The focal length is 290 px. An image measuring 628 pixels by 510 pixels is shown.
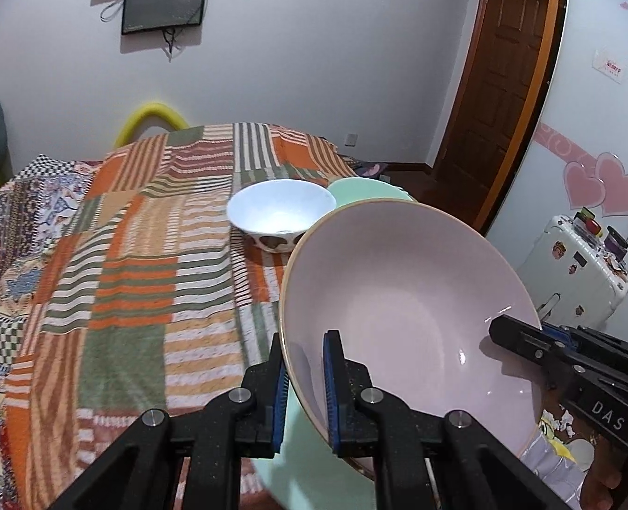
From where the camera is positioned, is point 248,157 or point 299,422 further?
point 248,157

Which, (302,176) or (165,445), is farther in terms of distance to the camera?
(302,176)

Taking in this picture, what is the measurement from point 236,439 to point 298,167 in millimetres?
667

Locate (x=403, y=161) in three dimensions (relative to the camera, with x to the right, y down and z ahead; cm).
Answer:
(75.4, -79.1, 225.4)

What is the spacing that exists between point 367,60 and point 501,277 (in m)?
1.857

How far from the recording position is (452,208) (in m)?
2.052

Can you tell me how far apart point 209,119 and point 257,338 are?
1474 mm

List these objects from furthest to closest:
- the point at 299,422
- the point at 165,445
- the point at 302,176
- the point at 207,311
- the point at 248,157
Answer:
the point at 248,157
the point at 302,176
the point at 207,311
the point at 299,422
the point at 165,445

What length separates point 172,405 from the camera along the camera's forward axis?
0.730 ft

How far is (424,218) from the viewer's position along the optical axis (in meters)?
0.169

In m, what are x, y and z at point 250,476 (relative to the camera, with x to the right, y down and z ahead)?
(-0.053, 0.187, 0.186)

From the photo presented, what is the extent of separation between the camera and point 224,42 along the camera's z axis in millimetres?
1118

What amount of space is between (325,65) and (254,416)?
71.04 inches

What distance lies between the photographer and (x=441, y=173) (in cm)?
219.3

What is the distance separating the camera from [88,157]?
1.133 metres

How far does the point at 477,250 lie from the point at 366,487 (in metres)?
0.209

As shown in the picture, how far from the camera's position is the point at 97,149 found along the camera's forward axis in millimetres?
1140

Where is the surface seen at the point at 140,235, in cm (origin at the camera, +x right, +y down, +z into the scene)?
(-26.0, -3.1, 37.6)

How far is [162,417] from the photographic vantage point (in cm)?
6.1

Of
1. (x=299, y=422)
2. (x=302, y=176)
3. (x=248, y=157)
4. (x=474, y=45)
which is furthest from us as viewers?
(x=474, y=45)

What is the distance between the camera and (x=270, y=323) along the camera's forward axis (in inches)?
11.45

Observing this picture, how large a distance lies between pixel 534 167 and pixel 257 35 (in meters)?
1.518

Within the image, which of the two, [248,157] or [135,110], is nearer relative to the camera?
[248,157]
